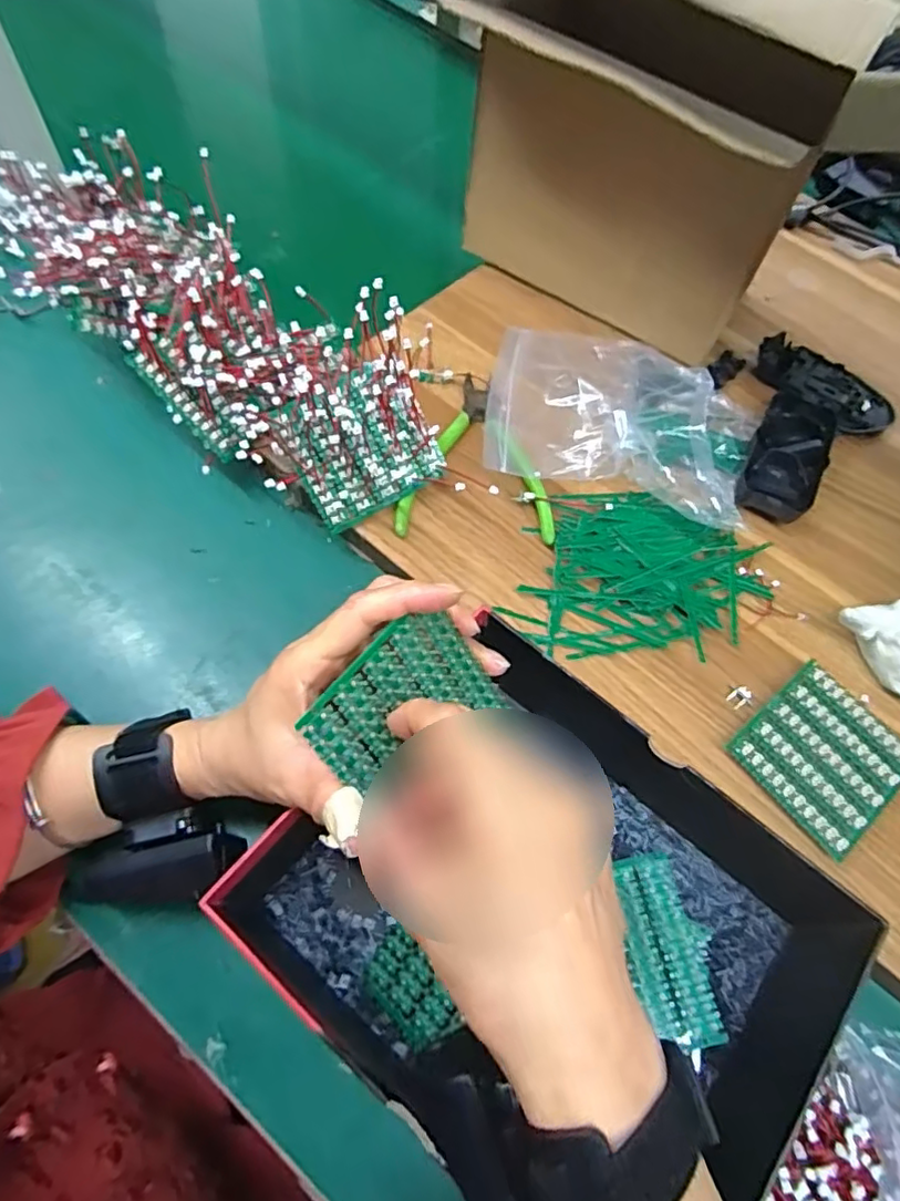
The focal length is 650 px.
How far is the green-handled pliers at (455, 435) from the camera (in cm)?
44.9
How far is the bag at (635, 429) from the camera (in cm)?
46.4
